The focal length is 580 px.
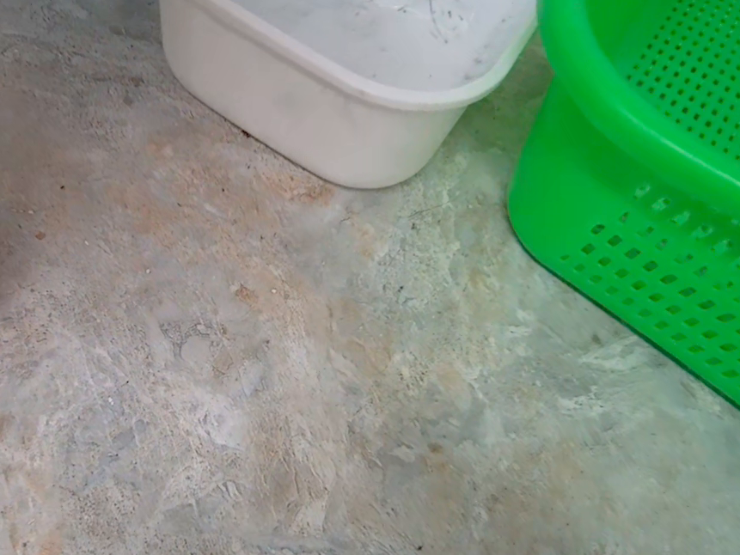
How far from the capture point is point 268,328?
234 mm

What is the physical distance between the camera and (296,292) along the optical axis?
0.809 feet

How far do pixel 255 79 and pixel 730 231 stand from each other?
173 mm

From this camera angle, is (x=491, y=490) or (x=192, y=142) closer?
(x=491, y=490)

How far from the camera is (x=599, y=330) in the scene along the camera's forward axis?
28.8 cm

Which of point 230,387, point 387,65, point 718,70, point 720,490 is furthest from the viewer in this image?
point 718,70

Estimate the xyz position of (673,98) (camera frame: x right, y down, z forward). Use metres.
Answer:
(0.160, -0.091, 0.375)

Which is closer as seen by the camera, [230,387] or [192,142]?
[230,387]

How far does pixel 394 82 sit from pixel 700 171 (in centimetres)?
16.3

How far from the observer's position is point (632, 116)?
0.195 m

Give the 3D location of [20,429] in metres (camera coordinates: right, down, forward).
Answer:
(-0.123, 0.051, 0.181)

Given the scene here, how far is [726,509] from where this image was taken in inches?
10.31

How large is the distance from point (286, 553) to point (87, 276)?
12.6 cm

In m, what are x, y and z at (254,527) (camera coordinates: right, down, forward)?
(-0.041, 0.082, 0.194)

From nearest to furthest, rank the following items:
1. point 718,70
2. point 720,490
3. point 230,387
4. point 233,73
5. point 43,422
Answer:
point 43,422 → point 230,387 → point 233,73 → point 720,490 → point 718,70

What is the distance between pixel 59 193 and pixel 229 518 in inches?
5.79

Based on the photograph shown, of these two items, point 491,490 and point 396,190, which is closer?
point 491,490

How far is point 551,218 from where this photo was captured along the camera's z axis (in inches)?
10.44

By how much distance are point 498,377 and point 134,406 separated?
149 millimetres

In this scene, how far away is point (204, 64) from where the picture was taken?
9.84 inches

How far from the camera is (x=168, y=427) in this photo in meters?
0.200

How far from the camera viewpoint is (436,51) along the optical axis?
1.106 feet

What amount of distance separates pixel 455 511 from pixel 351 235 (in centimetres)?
11.5
